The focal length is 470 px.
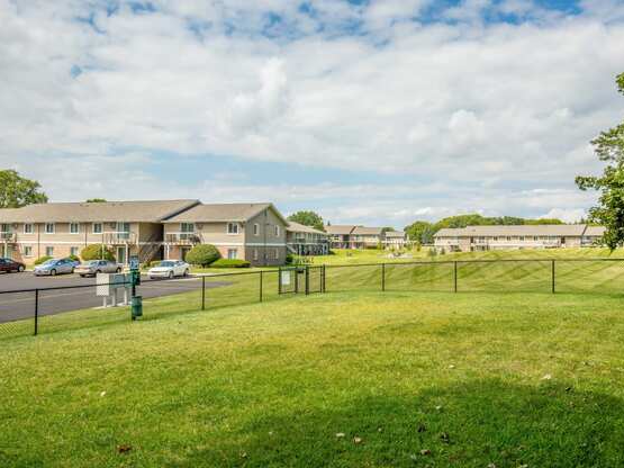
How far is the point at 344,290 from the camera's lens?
23.3 meters

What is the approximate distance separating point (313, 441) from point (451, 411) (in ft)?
6.28

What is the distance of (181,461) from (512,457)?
10.7 feet

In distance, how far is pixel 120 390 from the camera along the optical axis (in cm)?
682

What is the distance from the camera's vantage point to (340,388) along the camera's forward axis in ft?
22.4

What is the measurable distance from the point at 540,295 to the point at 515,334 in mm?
9697

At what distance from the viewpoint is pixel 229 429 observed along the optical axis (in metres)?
5.41

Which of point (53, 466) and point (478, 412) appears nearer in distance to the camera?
point (53, 466)

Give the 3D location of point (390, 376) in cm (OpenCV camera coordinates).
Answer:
(122, 222, 743)

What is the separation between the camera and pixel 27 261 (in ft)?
189

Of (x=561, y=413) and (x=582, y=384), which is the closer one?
(x=561, y=413)

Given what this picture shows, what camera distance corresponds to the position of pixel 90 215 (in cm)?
5598

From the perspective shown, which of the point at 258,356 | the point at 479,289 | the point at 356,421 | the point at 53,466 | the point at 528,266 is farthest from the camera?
the point at 528,266

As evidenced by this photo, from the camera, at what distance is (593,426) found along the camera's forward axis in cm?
547

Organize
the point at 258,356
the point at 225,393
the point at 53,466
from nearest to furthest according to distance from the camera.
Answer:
the point at 53,466, the point at 225,393, the point at 258,356

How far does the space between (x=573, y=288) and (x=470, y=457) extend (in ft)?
69.6

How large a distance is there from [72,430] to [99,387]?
1.68 m

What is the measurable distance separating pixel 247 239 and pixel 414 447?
46.7 metres

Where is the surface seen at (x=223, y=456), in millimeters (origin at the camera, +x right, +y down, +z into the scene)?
(-893, 2227, 4718)

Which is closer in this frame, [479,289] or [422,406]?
[422,406]

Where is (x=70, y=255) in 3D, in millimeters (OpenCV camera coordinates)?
(-28726, 2614, 55181)

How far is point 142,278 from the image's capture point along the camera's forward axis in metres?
37.6

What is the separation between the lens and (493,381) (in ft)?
23.3
